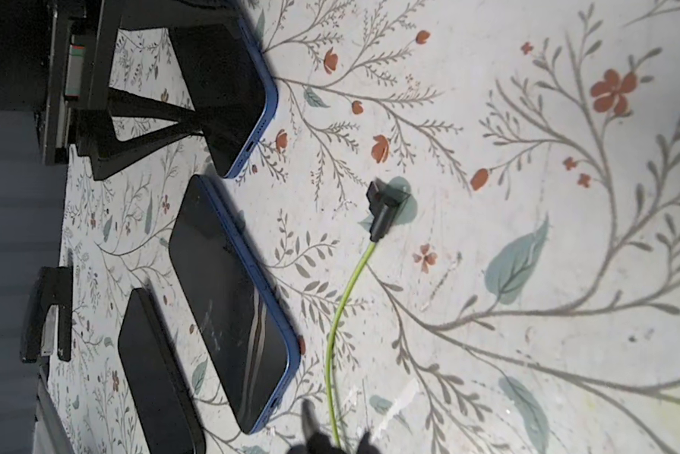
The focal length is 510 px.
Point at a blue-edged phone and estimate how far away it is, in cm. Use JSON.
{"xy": [248, 332], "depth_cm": 28.3}
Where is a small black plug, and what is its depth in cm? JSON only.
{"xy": [385, 199], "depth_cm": 21.1}
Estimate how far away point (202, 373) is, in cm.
33.9
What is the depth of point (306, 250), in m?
0.260
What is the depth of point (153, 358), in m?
0.377
